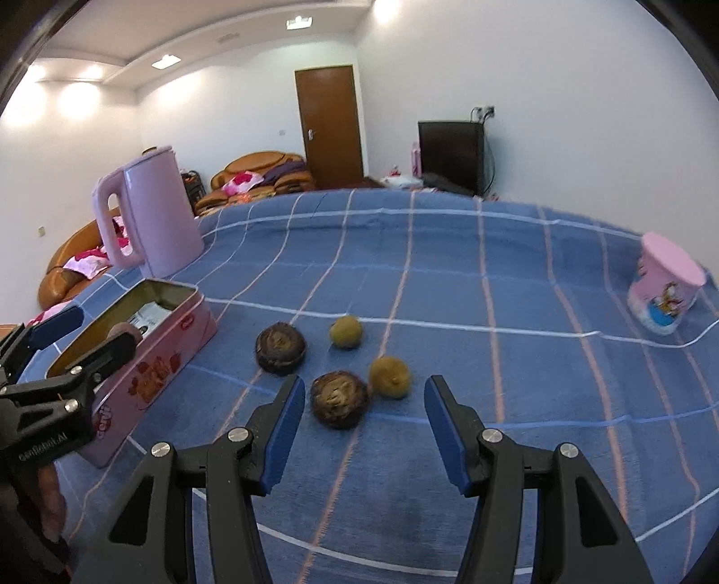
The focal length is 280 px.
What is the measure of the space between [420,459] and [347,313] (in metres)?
0.148

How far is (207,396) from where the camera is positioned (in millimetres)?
184

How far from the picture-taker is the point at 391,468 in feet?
0.447

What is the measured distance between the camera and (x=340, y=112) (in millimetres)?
3413

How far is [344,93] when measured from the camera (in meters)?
3.237

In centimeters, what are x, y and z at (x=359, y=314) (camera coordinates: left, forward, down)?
(0.2, 25.0, 0.5)

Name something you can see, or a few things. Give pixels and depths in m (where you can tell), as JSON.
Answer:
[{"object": "dark fruit", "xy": [340, 399], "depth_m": 0.155}, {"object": "pink cup", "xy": [665, 288]}, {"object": "yellow fruit", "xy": [390, 376], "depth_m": 0.167}, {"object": "pink kettle", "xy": [148, 220], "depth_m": 0.328}, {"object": "blue cloth", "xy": [450, 279], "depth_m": 0.283}, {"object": "open pink tin", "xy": [157, 360], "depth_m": 0.185}]

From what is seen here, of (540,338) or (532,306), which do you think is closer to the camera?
(540,338)

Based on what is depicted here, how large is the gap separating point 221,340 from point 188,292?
0.066 metres

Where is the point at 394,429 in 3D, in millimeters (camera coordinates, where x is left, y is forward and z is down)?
(-20, 157, 73)

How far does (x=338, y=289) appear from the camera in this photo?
0.285 m

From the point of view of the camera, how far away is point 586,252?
25.7cm

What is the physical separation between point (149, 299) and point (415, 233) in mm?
363

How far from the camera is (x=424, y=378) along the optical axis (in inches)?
7.30

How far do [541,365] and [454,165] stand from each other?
1.677m

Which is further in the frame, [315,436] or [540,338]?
[540,338]

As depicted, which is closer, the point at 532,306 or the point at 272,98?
the point at 532,306

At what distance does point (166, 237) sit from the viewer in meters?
0.363
